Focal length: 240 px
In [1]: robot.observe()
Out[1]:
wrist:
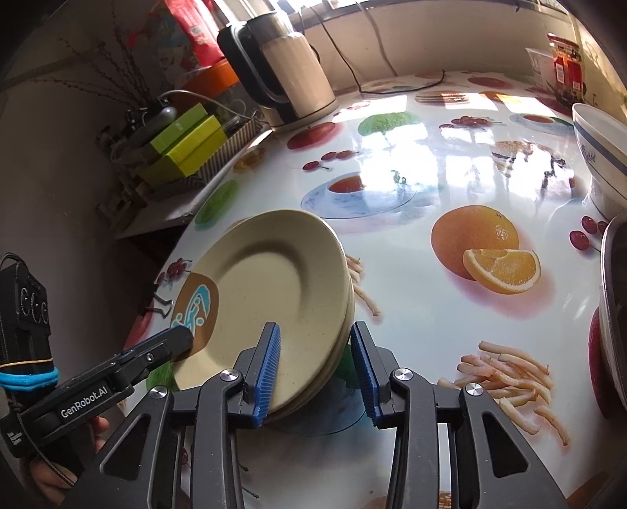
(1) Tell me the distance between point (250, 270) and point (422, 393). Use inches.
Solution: Straight line: 5.4 inches.
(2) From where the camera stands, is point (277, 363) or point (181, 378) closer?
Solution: I'd say point (277, 363).
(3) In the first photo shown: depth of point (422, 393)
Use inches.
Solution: 2.6 inches from the camera.
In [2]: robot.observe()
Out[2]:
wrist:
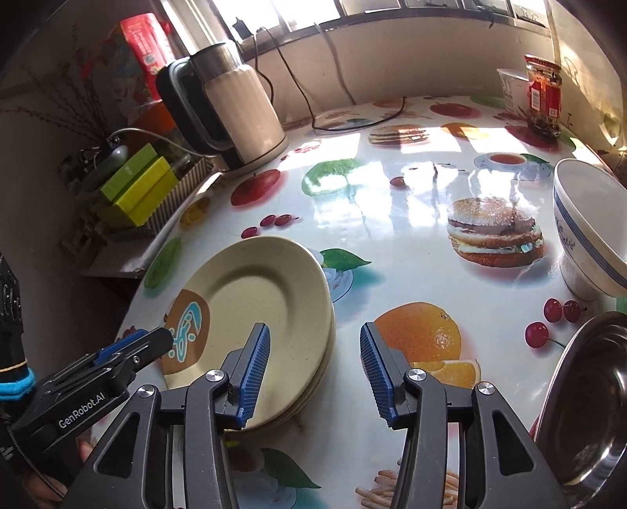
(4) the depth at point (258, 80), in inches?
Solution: It's 12.2 inches away.
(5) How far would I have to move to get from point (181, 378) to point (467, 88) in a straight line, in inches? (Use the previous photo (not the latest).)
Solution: Roughly 21.3 inches.
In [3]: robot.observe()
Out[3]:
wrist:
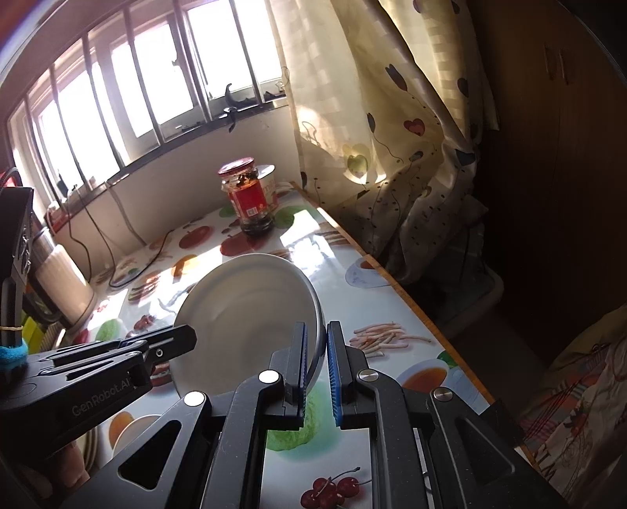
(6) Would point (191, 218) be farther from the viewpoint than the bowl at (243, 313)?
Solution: Yep
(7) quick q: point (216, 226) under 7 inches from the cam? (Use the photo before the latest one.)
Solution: Nope
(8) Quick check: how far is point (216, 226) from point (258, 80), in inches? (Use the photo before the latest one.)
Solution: It's about 10.4 inches.
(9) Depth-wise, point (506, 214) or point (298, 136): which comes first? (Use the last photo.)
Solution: Point (298, 136) sits closer.
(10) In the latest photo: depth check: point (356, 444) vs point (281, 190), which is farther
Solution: It's point (281, 190).
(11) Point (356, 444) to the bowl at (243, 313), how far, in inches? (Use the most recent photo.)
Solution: Looks like 5.5 inches.
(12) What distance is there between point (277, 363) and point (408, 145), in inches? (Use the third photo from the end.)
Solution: Just about 9.4 inches.
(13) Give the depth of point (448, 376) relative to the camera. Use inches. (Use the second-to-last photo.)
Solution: That's 4.5 inches.
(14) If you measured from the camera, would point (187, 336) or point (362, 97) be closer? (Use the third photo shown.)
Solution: Point (187, 336).
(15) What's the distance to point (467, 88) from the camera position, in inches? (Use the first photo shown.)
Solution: Roughly 10.5 inches.
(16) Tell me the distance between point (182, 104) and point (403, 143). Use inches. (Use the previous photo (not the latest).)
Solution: I'd say 11.8 inches.
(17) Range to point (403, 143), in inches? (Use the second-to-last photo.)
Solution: The depth is 11.0 inches.
